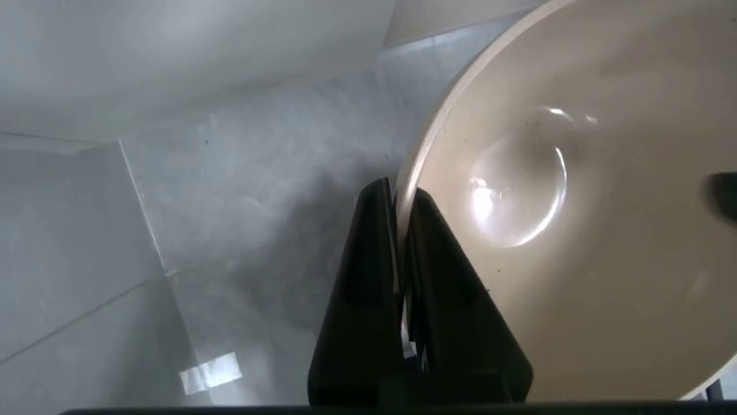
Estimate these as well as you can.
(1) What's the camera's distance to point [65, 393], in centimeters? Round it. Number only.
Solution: 40
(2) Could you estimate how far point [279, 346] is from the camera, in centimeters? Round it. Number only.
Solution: 68
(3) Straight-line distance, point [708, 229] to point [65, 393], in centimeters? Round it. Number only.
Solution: 55
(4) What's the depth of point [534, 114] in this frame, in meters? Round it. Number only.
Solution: 0.15
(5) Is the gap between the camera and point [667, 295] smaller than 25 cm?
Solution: Yes
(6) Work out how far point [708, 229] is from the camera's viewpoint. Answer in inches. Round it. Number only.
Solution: 5
